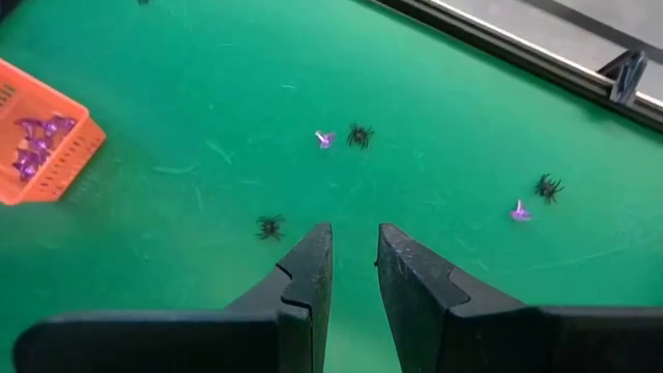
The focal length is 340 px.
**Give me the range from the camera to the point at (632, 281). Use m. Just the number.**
0.348

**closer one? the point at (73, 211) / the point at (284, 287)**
point at (284, 287)

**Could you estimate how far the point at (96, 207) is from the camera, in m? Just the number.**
0.368

